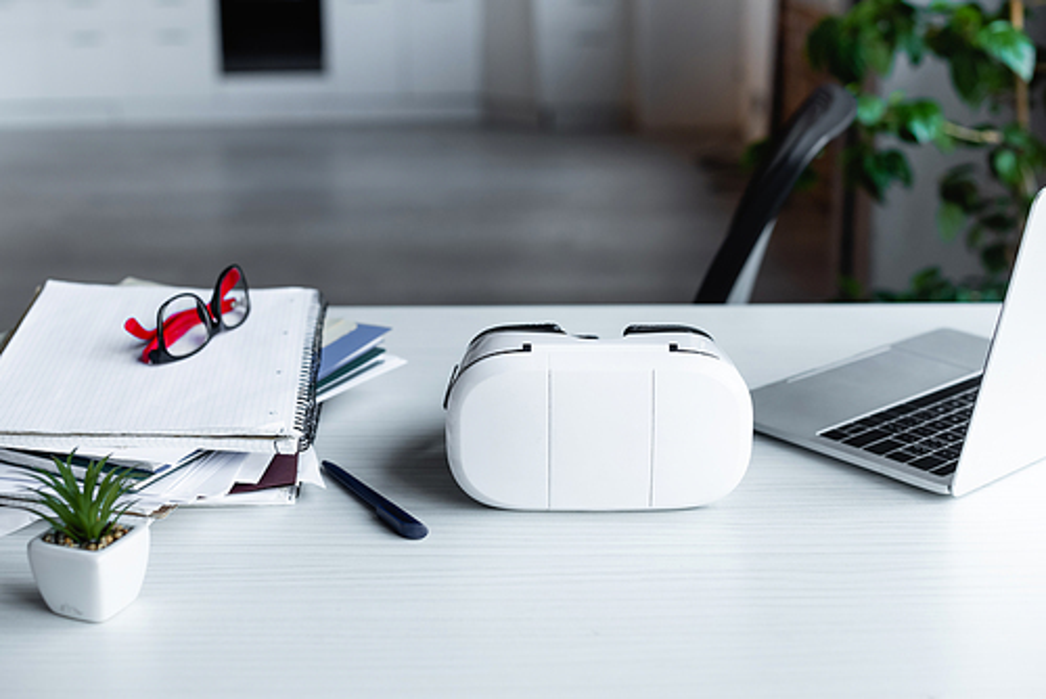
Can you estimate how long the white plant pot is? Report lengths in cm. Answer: 6.3
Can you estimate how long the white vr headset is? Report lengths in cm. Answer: 18.8
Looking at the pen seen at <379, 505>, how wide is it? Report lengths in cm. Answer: 0.9
